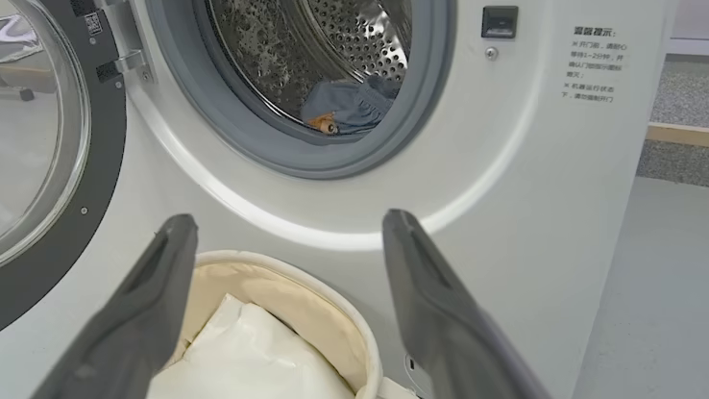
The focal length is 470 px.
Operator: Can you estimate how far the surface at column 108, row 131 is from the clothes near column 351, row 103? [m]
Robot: Roughly 0.299 metres.
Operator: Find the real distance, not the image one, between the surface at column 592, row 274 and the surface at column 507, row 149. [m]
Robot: Roughly 0.120 metres.
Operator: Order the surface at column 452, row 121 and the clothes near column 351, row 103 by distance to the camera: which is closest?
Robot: The surface at column 452, row 121.
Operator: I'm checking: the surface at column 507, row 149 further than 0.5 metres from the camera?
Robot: No.
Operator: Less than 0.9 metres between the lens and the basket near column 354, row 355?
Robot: Yes.
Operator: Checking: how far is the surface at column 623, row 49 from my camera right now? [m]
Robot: Roughly 0.305 metres.
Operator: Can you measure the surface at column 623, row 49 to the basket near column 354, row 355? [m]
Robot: Roughly 0.368 metres.
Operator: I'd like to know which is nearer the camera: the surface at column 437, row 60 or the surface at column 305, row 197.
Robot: The surface at column 437, row 60.
